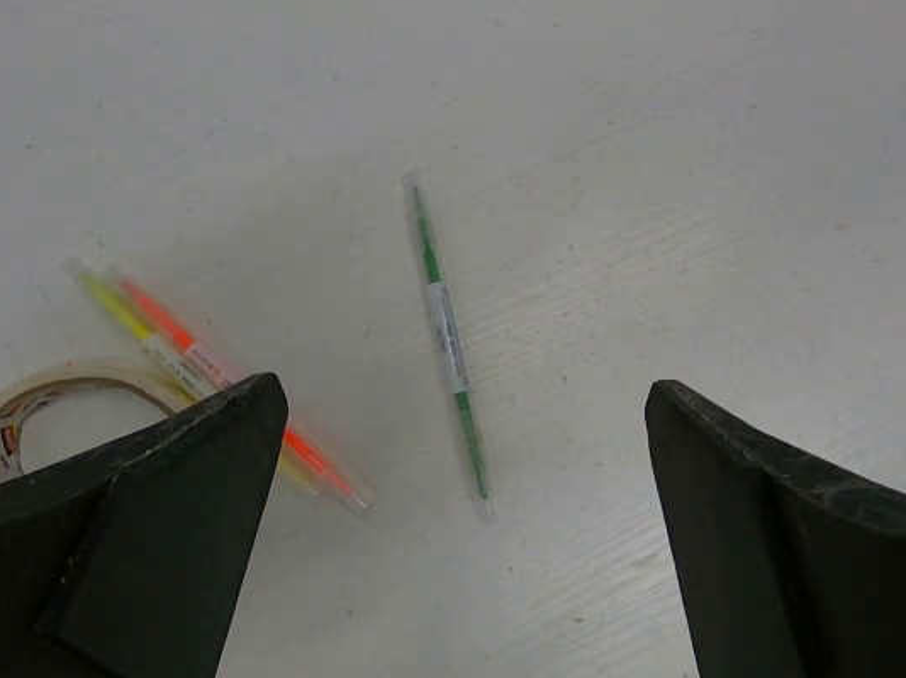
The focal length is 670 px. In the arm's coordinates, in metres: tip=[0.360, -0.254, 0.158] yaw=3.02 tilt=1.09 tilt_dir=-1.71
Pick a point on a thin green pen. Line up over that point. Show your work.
Thin green pen: at (443, 339)
Where the gripper would land: (468, 423)
Gap right in the image ≈ -0.010 m
Gap up in the image ≈ 0.035 m
Image right, in the arm's axes = (cos(yaw), sin(yaw)) = (cos(3.02), sin(3.02)) = (-0.993, 0.121)
Image up, in the arm's axes = (-sin(yaw), cos(yaw)) = (-0.121, -0.993)
Move = gap right × image right + gap up × image up = -0.010 × (-0.993, 0.121) + 0.035 × (-0.121, -0.993) = (0.006, -0.036) m
Target = tip + move = (0.360, -0.254) + (0.006, -0.036) = (0.366, -0.290) m
Length of the move = √(0.006² + (-0.036)²) = 0.036 m
Lined up before the move (within 0.02 m)? 0.036 ≥ 0.02, so no
